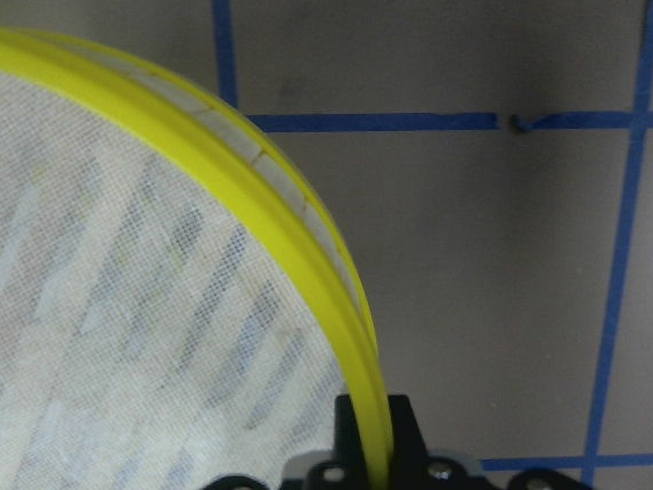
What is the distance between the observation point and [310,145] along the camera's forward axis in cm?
30.6

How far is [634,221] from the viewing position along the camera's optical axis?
0.32m

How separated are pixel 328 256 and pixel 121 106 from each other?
5.5cm

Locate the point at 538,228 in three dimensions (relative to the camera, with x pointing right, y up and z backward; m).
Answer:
(0.131, 0.010, -0.323)

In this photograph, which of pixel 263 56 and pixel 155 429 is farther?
pixel 263 56

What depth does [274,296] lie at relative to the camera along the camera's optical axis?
14.7 cm

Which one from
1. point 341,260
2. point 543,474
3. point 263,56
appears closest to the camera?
point 543,474

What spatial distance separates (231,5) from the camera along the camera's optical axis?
28.3cm

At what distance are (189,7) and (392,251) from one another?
7.13 inches

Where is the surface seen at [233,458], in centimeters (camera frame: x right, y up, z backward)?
(-2.9, -6.6, -16.4)

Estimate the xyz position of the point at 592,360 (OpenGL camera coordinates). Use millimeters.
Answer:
(178, -78, -352)

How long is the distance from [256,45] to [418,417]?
10.31 inches

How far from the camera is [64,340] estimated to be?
153 millimetres

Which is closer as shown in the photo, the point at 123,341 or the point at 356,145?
the point at 123,341

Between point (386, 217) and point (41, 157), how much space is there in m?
0.22

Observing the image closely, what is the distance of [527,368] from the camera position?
0.35m

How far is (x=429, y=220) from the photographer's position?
1.053 feet

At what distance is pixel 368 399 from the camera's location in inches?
4.91

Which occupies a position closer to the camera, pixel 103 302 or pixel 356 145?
pixel 103 302

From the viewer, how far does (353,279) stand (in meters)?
0.16

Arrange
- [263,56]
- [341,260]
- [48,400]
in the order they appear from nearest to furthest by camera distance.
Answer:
[341,260], [48,400], [263,56]

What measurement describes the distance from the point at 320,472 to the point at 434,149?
0.753 feet

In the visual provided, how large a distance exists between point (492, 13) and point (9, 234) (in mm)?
259
